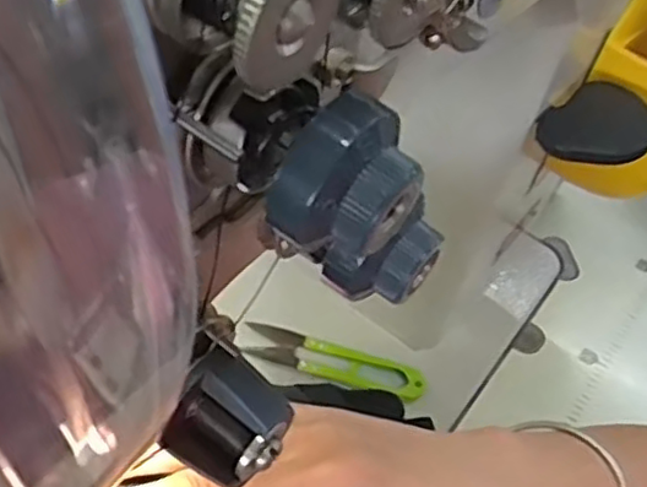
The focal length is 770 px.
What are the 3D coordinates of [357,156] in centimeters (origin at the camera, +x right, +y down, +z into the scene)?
(0.4, -1.1, 9.8)

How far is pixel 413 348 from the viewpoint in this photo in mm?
507

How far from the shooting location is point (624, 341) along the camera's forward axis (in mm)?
540

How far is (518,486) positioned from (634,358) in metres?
0.292

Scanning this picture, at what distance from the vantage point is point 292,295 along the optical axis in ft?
1.684

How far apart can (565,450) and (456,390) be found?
0.608 feet

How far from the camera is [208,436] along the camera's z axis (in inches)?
5.47

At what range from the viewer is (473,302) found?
529mm

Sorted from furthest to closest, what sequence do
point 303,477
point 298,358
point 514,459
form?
point 298,358 → point 514,459 → point 303,477

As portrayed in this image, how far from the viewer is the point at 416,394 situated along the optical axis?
1.580ft

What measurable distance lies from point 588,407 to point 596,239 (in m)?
0.138

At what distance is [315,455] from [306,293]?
0.277m

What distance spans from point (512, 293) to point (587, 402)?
0.090 metres

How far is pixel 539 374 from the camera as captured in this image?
51.4 cm

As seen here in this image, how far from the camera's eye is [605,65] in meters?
0.380

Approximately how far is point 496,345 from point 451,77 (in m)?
0.243

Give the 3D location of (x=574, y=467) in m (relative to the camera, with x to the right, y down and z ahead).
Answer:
(0.100, 0.090, 0.310)

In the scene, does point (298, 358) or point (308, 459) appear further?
point (298, 358)

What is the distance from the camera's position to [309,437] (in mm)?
247

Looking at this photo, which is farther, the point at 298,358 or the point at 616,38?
the point at 298,358

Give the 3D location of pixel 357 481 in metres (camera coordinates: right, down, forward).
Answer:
(0.010, 0.072, 0.234)

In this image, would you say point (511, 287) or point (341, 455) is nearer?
point (341, 455)

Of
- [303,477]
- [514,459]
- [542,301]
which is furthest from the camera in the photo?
[542,301]
